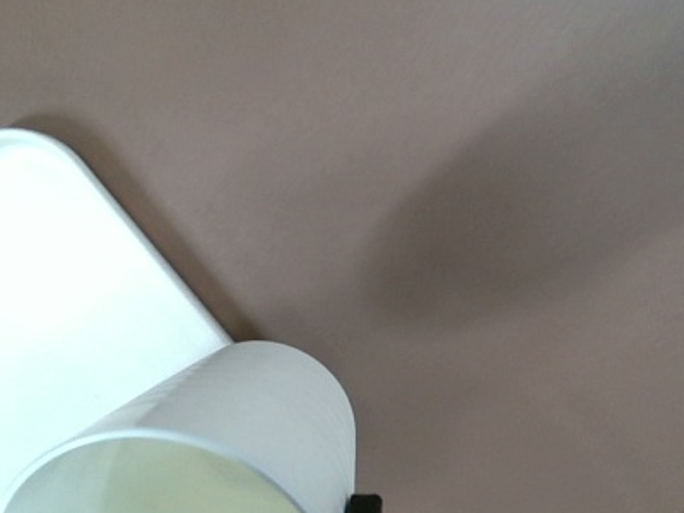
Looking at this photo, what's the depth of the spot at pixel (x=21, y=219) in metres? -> 0.301m
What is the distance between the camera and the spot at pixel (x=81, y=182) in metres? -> 0.291m
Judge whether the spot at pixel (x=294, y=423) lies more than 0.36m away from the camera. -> no
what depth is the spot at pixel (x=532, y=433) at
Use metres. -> 0.290m
